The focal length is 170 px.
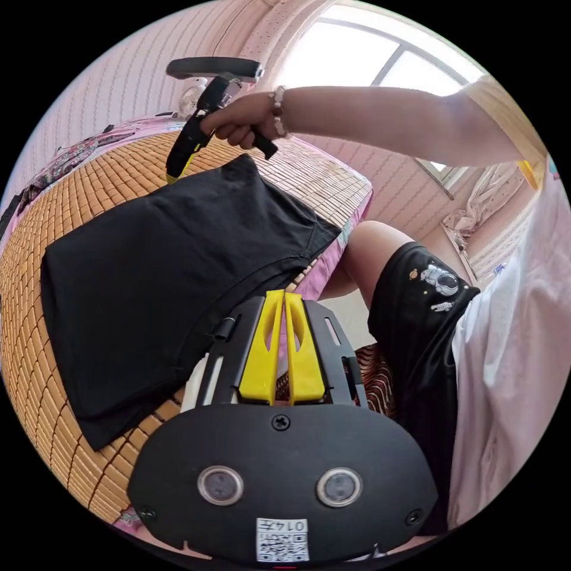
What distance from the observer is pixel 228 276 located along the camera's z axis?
0.672ft

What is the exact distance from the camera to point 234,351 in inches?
2.96

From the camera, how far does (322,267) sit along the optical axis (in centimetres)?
31.8

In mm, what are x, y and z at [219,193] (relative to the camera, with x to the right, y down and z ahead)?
(-135, -190, 278)

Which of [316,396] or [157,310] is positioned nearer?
[316,396]

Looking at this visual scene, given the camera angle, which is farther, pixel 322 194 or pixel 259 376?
pixel 322 194

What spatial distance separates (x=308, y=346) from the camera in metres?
0.081

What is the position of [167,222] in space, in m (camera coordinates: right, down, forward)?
(-0.186, -0.105, 0.205)

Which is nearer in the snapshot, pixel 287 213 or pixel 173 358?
pixel 173 358

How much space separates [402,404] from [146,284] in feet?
1.298

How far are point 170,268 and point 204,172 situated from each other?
28.2 centimetres

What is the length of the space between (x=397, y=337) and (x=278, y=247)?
0.842 ft

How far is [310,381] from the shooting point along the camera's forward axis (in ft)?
0.214

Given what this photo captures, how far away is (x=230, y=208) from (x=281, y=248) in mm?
121

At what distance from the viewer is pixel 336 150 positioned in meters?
1.247

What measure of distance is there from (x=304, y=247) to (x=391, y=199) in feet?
5.368

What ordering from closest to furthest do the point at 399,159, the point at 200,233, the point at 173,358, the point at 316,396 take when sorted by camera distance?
1. the point at 316,396
2. the point at 173,358
3. the point at 200,233
4. the point at 399,159

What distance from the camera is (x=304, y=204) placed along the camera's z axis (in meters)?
0.356

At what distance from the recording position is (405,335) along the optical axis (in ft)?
0.764

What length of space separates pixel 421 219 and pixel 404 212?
191mm

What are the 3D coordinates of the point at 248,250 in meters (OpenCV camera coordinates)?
(-0.058, -0.060, 0.238)

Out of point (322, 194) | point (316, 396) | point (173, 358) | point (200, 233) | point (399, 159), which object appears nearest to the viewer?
point (316, 396)

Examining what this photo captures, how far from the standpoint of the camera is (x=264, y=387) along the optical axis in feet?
0.203
